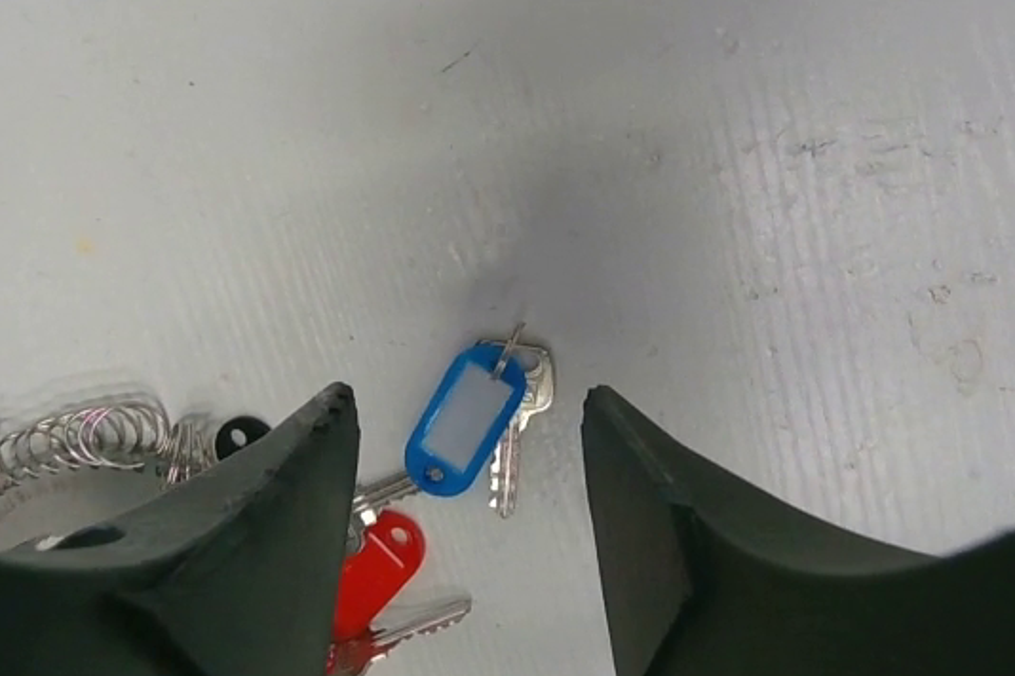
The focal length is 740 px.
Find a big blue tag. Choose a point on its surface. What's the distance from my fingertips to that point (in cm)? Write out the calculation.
Where the fingertips would meet: at (470, 402), depth ≈ 14.9 cm
Big blue tag: at (472, 405), depth ≈ 20.9 cm
Ahead = object depth - fingertip depth = 20.9 - 14.9 = 6.0 cm
Right of the fingertips ≈ 0.0 cm
Down from the fingertips ≈ 0.8 cm
Straight-line distance = √(ahead² + right² + down²) = √(6.0² + 0.0² + 0.8²) = 6.1 cm
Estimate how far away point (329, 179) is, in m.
0.207
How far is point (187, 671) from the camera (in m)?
0.062
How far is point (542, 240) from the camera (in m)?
0.196
